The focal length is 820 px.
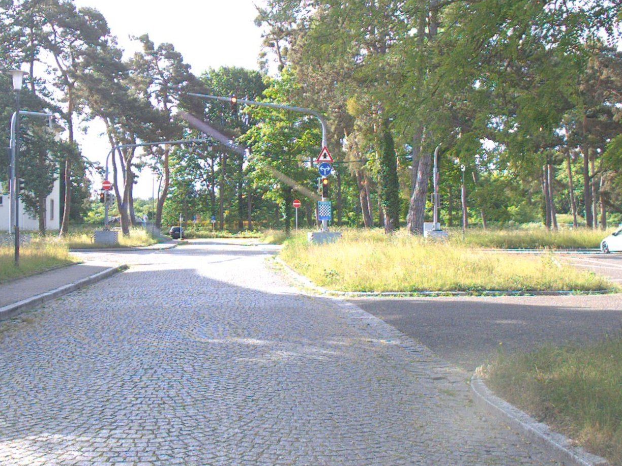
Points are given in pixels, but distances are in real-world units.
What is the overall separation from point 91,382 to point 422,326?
6106 mm

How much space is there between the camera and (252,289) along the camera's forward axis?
62.3ft

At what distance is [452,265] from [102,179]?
135 feet

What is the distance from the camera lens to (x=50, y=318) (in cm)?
1349

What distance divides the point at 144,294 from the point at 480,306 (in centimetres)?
727

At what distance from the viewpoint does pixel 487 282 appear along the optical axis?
63.6 feet

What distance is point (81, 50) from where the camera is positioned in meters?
58.6

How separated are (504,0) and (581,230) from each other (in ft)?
169

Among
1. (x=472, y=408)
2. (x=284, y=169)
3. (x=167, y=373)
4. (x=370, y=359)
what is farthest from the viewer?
(x=284, y=169)

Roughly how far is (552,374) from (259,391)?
8.78 feet

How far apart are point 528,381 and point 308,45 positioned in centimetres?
445

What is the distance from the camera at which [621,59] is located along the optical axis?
60.9 meters

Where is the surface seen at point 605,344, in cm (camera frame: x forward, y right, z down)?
(898, 312, 113)

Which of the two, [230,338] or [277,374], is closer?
[277,374]

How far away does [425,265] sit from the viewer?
66.9 feet

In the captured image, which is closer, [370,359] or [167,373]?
[167,373]

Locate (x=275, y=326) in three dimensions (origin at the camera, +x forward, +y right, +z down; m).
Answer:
(12.38, -0.53, 1.34)

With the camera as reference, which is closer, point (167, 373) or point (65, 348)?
point (167, 373)

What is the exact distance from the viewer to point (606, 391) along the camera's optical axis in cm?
659

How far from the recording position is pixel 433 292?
18.7m

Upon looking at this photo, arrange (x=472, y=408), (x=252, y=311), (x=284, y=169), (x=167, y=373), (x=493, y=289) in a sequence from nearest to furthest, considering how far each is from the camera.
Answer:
(x=472, y=408)
(x=167, y=373)
(x=252, y=311)
(x=493, y=289)
(x=284, y=169)

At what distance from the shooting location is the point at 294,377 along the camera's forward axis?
27.3 feet

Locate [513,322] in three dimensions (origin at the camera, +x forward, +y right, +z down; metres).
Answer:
(12.99, 3.13, 1.32)
